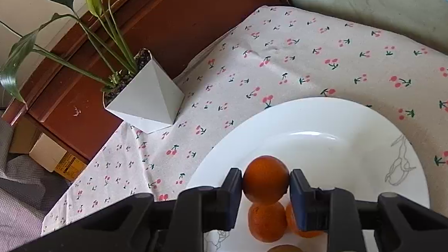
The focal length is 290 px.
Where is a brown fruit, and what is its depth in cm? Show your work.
Pixel: (266, 175)
Endpoints: (261, 204), (270, 156)
Size in the image = √((270 - 261)² + (204 - 156)²) = 49 px
True size ≈ 2.5 cm
Depth = focal length × true size / size in the image = 290 × 2.5 / 49 = 14.8 cm
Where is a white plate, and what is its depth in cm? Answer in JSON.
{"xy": [342, 143], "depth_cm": 21.2}
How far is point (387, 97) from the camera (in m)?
0.220
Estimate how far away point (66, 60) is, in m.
0.328
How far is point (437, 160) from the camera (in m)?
0.169
